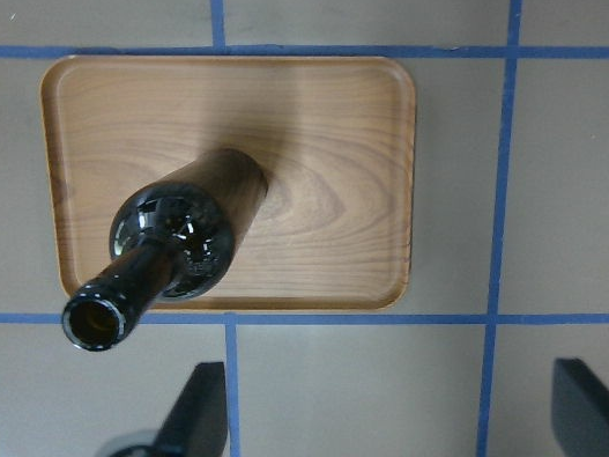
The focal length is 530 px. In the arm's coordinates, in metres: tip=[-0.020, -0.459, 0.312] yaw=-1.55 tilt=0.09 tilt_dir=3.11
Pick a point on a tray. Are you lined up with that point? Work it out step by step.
Tray: pixel (326, 124)
Where the gripper would land: (359, 179)
Error right in the image ≈ -0.028 m
Error up in the image ≈ 0.048 m
Image right, in the arm's axes = (cos(yaw), sin(yaw)) = (cos(-1.55), sin(-1.55)) = (0.021, -1.000)
Image up, in the arm's axes = (-sin(yaw), cos(yaw)) = (1.000, 0.021)
Move = error right × image right + error up × image up = -0.028 × (0.021, -1.000) + 0.048 × (1.000, 0.021) = (0.047, 0.029) m
Goal = tip + move = (-0.020, -0.459) + (0.047, 0.029) = (0.027, -0.430) m
Length of the move = √(0.047² + 0.029²) = 0.055 m
Lined up (within 0.02 m)? 0.055 ≥ 0.02, so no
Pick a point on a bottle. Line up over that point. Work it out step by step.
Bottle: pixel (177, 231)
Where the gripper would land: (359, 179)
Error right in the image ≈ -0.103 m
Error up in the image ≈ 0.006 m (as if seen from straight overhead; perspective puts the point's pixel below the landing spot)
Image right, in the arm's axes = (cos(yaw), sin(yaw)) = (cos(-1.55), sin(-1.55)) = (0.021, -1.000)
Image up, in the arm's axes = (-sin(yaw), cos(yaw)) = (1.000, 0.021)
Move = error right × image right + error up × image up = -0.103 × (0.021, -1.000) + 0.006 × (1.000, 0.021) = (0.004, 0.103) m
Goal = tip + move = (-0.020, -0.459) + (0.004, 0.103) = (-0.016, -0.356) m
Length of the move = √(0.004² + 0.103²) = 0.103 m
Lined up already (within 0.02 m)? 0.103 ≥ 0.02, so no
